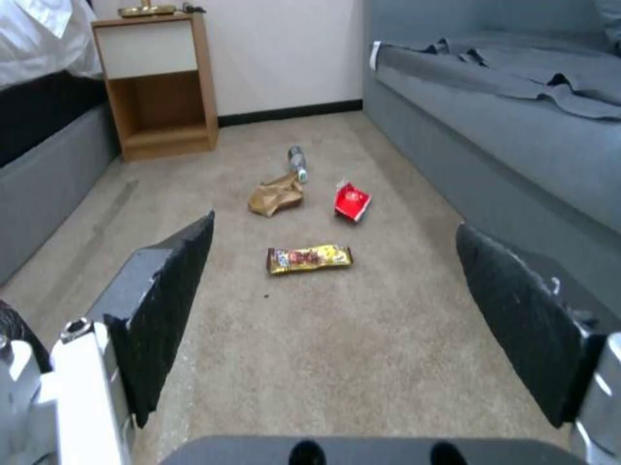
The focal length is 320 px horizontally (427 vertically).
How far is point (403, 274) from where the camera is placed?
758mm

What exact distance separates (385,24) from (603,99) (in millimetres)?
1215

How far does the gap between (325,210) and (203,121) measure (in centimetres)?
90.0

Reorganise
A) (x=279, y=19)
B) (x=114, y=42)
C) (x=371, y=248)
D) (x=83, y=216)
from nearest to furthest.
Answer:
(x=371, y=248) → (x=83, y=216) → (x=114, y=42) → (x=279, y=19)

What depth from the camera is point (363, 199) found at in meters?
0.988

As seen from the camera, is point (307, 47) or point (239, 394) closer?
point (239, 394)

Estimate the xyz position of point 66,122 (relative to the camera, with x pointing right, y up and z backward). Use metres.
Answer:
(-0.894, 0.297, -1.149)

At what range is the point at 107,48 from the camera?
126.7 centimetres

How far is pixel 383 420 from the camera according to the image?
49.5cm

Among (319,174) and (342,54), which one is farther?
(342,54)

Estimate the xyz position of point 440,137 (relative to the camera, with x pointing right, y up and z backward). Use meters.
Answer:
(0.399, 0.212, -0.954)

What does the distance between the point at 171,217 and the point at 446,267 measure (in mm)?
825

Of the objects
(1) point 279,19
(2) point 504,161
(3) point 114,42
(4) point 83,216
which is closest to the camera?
(2) point 504,161

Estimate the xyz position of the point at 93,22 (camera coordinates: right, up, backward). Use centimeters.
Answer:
(-85.2, 61.5, -123.1)

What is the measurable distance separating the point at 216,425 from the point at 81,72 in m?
1.278

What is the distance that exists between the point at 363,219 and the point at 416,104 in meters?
0.402

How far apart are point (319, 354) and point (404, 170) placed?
0.779 meters

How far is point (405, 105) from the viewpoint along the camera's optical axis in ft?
3.906

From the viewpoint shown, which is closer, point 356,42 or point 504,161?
point 504,161

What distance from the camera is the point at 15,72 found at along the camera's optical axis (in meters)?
0.867

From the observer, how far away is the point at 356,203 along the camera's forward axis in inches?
37.64

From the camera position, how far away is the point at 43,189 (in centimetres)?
94.6

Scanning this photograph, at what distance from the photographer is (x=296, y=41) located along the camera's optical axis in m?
1.674
